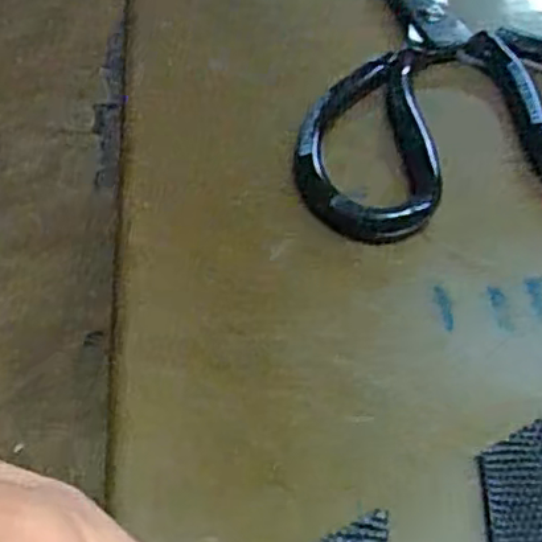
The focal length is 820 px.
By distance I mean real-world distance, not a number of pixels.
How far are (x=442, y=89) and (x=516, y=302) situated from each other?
4.20 inches

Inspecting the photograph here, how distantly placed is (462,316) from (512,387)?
0.030 metres

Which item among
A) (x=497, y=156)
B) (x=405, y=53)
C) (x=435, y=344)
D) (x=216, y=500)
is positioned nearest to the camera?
(x=216, y=500)

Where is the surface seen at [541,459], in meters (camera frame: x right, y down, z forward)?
(0.075, 0.052, 0.225)

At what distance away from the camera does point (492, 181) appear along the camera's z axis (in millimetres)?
295

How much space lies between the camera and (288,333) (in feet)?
0.855

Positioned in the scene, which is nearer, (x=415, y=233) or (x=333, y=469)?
(x=333, y=469)

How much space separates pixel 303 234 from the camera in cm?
28.2

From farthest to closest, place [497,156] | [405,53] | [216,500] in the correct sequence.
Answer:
[405,53]
[497,156]
[216,500]

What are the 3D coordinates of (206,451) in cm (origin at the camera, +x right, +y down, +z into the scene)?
(-1.8, 5.2, 23.5)

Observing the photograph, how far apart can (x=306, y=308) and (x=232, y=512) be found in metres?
0.072

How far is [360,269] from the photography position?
0.898 feet

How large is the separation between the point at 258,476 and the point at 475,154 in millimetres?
148

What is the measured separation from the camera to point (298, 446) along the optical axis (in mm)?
234

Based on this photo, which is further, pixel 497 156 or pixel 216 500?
pixel 497 156

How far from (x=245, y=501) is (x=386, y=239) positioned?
0.339 feet

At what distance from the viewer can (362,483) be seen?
0.228 metres

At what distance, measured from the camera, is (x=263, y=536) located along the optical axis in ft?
0.717

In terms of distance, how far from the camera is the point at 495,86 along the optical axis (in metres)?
0.320

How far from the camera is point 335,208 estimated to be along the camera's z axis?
0.923 ft

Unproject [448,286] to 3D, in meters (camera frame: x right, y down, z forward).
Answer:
(0.058, 0.005, 0.268)

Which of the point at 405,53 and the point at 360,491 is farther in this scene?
the point at 405,53

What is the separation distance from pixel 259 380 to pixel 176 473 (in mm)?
39
